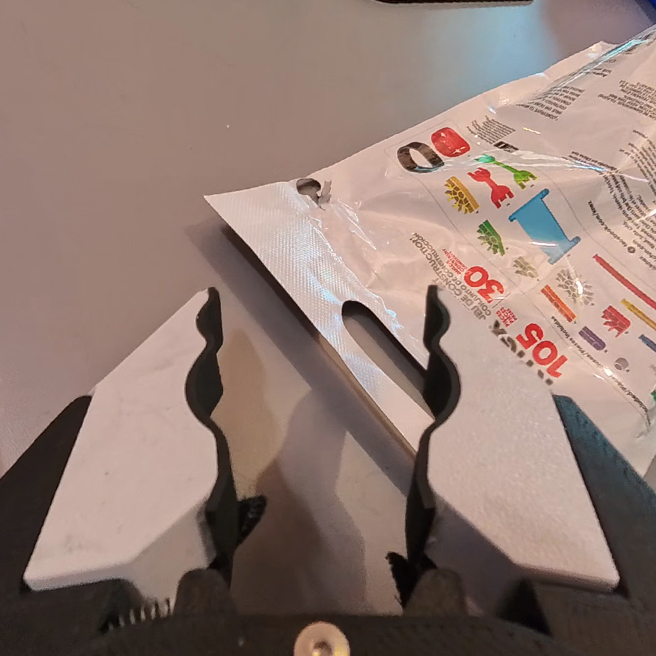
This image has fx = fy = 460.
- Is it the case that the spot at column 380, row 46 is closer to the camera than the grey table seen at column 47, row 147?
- no
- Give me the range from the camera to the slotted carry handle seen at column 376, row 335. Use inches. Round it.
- about 8 in
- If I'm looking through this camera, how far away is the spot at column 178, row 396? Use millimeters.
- about 89 mm
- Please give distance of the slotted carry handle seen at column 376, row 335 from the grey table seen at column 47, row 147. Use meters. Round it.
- about 0.15 m
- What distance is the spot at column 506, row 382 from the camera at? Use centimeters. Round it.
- about 9 cm
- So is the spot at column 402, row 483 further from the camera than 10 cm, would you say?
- yes
